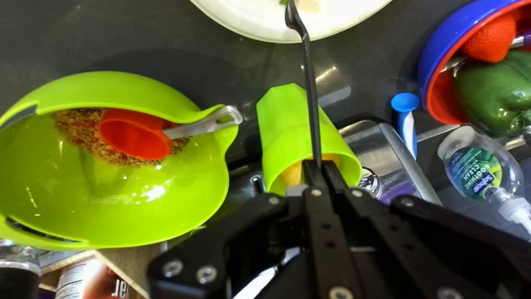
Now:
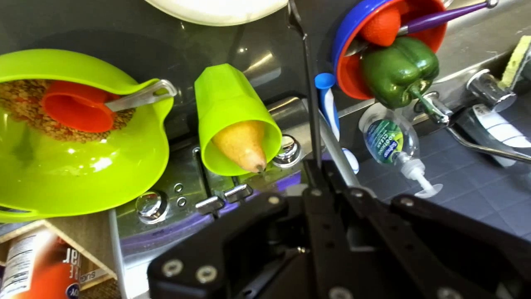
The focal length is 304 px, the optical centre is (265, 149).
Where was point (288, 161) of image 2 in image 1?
hidden
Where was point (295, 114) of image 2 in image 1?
[368, 140]
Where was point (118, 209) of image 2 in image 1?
[170, 241]
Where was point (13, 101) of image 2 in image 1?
[69, 124]
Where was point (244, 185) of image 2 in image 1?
hidden
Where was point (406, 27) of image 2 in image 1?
[521, 38]
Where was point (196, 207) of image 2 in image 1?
hidden
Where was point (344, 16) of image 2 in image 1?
[436, 27]
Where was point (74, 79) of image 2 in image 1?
[131, 107]
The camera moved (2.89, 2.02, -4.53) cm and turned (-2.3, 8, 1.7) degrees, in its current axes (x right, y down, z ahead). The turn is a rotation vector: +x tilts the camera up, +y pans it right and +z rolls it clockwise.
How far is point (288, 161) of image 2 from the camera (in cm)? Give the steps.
Match in image 1: hidden, so can't triangulate
Depth by eye ~ 34.4 cm
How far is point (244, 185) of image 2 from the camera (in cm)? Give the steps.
Match in image 1: hidden, so can't triangulate
Depth by eye ~ 33.4 cm
